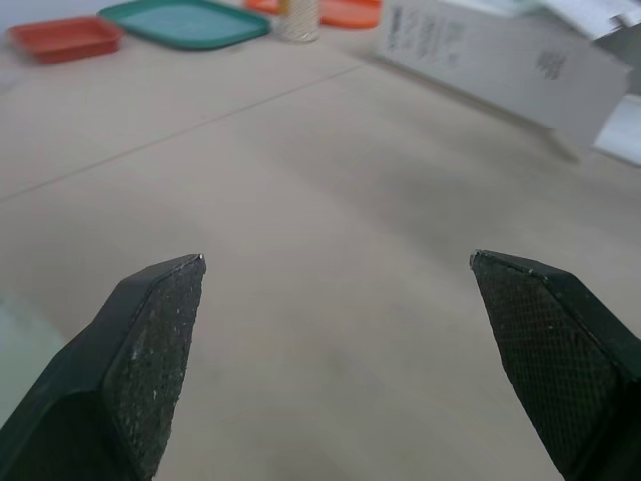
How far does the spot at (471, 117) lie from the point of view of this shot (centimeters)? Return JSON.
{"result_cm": 43}

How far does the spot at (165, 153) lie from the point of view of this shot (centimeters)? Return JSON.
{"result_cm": 32}

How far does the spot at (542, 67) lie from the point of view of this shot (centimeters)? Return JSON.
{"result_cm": 36}

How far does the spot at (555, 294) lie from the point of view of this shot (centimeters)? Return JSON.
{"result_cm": 7}

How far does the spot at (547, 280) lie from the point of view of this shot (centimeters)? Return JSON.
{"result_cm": 7}

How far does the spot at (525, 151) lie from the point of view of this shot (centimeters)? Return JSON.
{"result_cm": 37}

